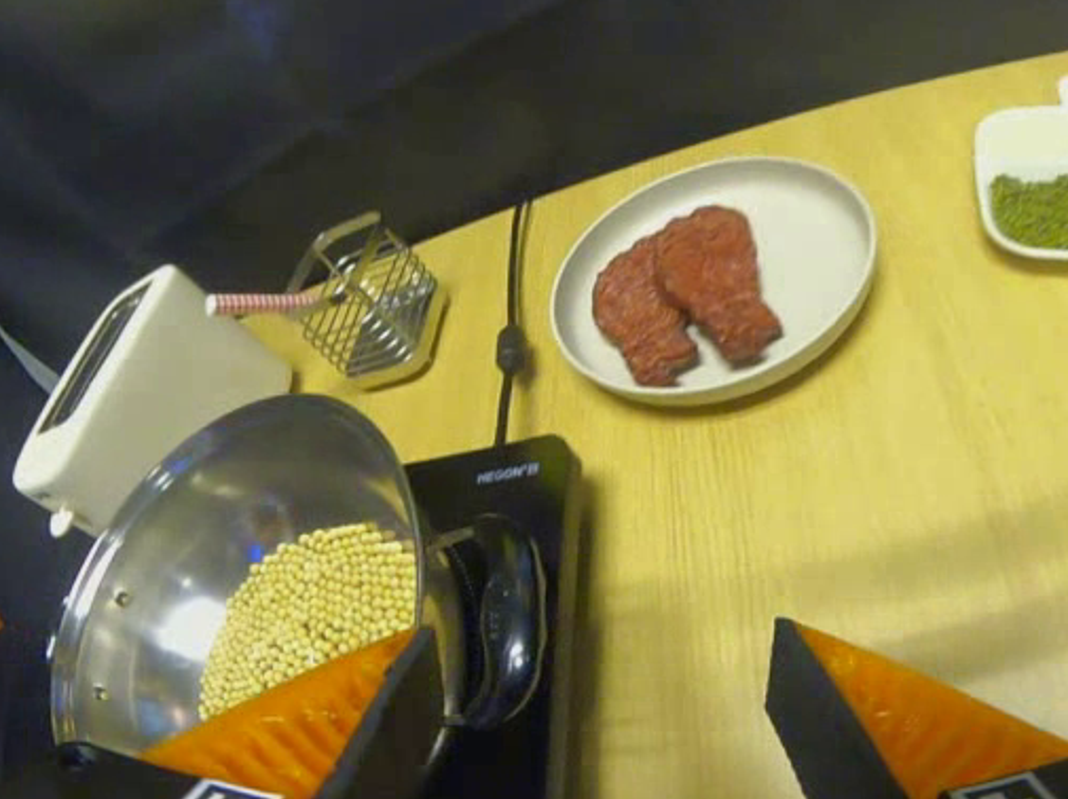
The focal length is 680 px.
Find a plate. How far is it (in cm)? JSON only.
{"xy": [811, 212], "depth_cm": 42.4}
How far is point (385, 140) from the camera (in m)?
0.569
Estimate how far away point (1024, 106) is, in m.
0.426
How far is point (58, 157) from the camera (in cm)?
52.5
